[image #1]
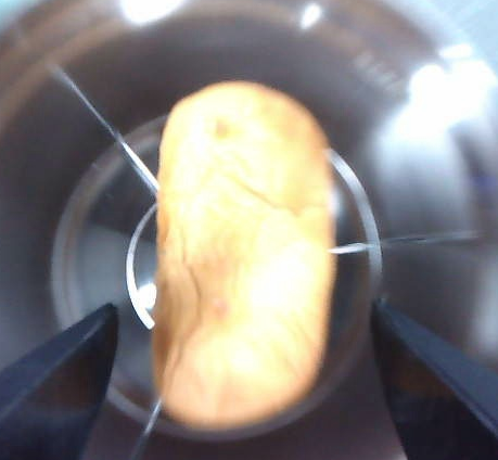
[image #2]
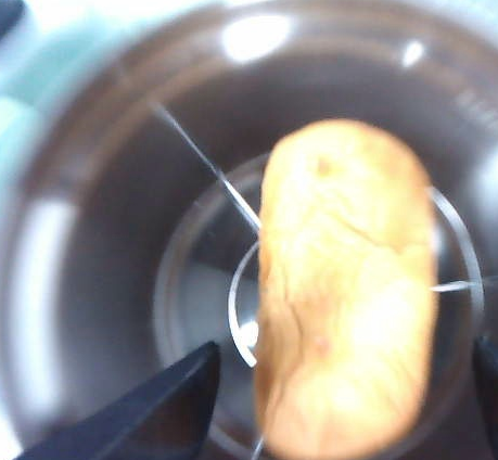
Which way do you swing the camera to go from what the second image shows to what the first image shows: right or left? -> right
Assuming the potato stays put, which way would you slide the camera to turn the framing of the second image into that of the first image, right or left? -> right
